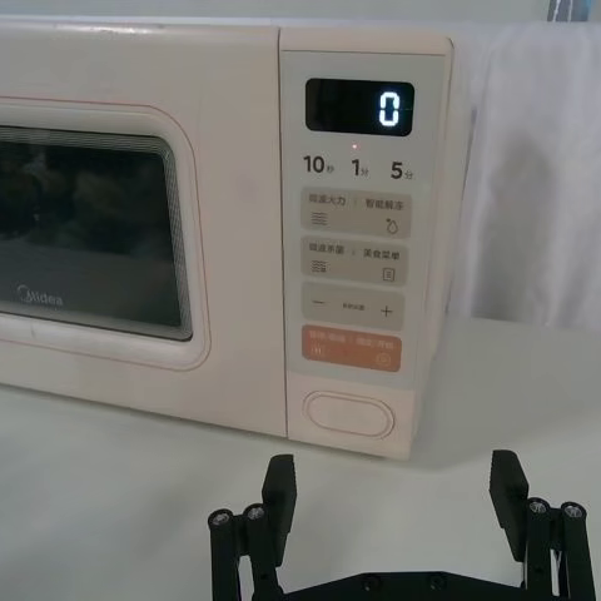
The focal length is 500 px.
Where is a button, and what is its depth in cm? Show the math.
Location: (348, 415)
Edges: (303, 406), (394, 421)
Span in the image = √((394 - 303)² + (421 - 406)²) = 92 px
Physical span ≈ 5.7 cm
Distance = focal length · physical span / span in the image = 500 · 5.7 / 92 = 31.0 cm
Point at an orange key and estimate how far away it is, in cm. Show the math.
Location: (352, 349)
Edges: (302, 341), (401, 355)
Span in the image = √((401 - 302)² + (355 - 341)²) = 100 px
Physical span ≈ 5.9 cm
Distance = focal length · physical span / span in the image = 500 · 5.9 / 100 = 29.5 cm
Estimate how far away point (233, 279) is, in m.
0.285
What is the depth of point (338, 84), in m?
0.231
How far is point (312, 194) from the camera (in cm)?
25.4
